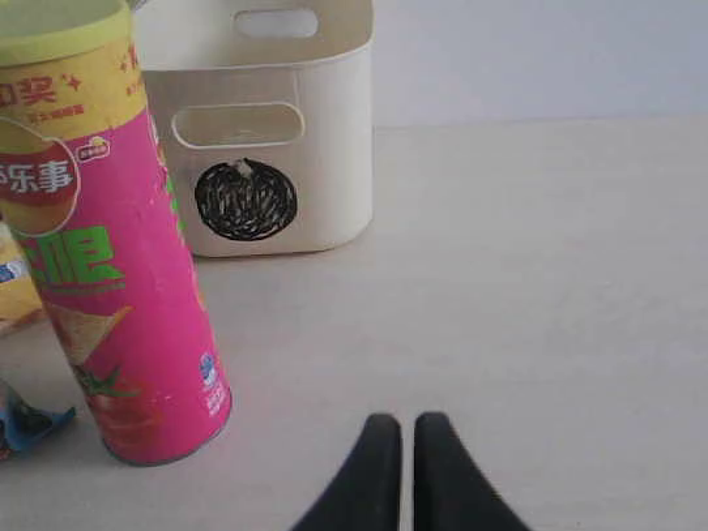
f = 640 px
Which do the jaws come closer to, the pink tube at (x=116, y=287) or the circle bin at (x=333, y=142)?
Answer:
pink tube
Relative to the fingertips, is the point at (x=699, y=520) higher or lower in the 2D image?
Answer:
lower
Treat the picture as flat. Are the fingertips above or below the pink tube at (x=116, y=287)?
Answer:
below
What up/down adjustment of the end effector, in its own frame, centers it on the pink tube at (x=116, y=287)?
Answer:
down by 2.1 cm
